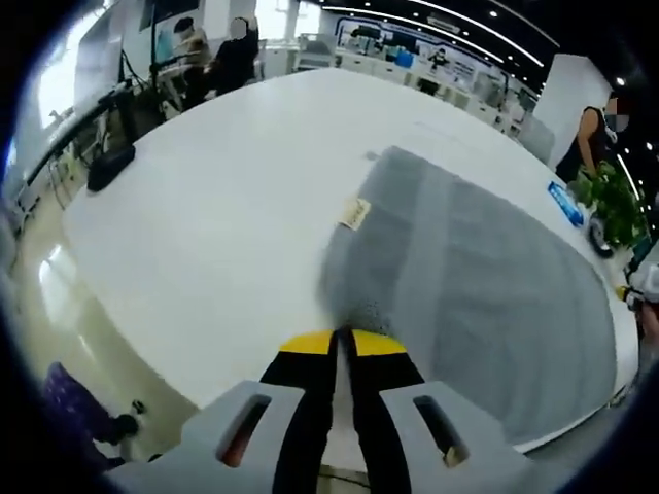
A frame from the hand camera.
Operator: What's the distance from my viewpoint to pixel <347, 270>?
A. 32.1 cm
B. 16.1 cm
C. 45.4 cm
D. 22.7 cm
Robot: B
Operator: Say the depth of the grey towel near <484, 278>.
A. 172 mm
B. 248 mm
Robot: A
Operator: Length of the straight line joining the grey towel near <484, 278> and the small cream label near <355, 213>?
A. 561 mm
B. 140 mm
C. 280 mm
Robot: B
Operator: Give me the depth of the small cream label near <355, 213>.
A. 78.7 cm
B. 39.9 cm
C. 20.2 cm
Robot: C
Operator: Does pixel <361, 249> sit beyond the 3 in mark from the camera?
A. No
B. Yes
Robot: B
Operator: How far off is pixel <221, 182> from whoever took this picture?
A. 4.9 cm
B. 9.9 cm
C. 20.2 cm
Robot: C
